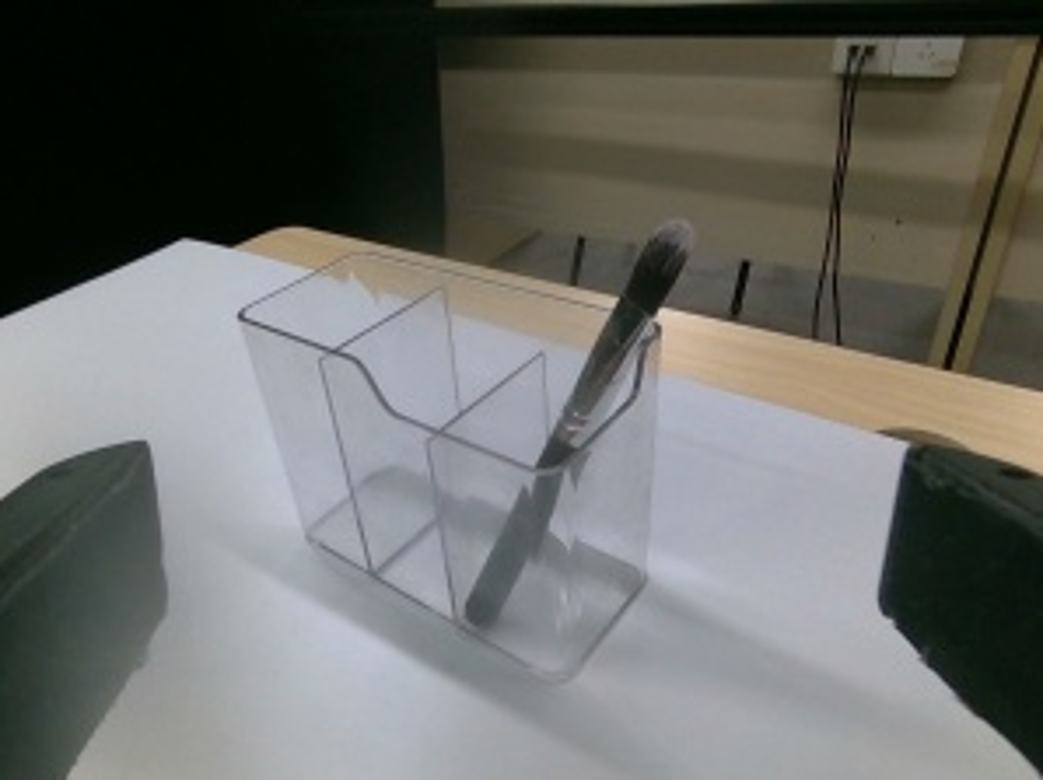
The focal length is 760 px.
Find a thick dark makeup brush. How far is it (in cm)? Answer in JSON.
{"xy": [670, 250], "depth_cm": 20.2}
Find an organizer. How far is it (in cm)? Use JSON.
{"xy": [414, 358], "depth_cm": 26.6}
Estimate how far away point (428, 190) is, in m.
1.361
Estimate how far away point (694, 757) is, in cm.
21.2
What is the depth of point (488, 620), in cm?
24.2
